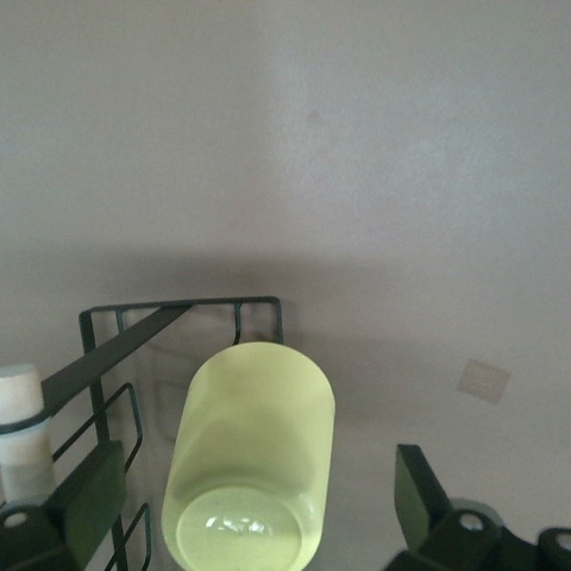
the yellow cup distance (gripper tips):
0.6 cm
